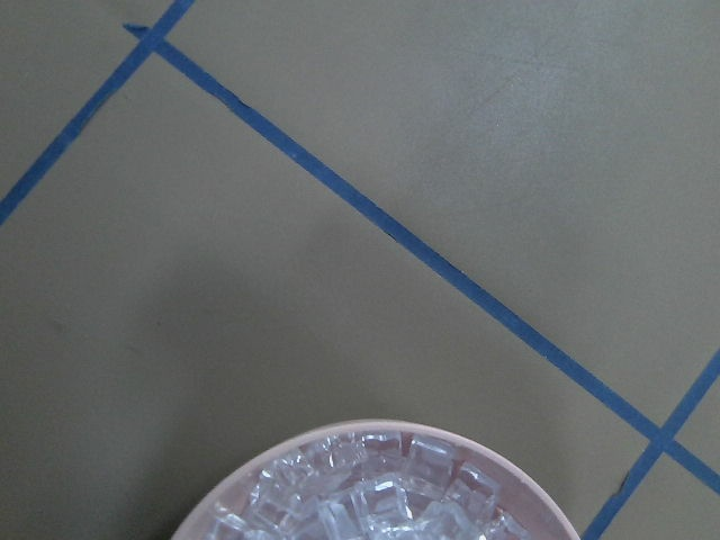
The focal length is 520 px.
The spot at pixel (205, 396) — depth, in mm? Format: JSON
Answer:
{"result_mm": 313}
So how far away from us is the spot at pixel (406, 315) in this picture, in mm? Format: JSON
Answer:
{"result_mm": 321}
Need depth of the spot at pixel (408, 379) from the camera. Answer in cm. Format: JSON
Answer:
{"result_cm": 31.9}
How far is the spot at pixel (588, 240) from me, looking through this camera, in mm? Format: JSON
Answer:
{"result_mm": 328}
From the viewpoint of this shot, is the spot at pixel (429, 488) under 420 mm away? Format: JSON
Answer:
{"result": true}
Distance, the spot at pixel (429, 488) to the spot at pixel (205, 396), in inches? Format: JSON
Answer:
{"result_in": 5.6}
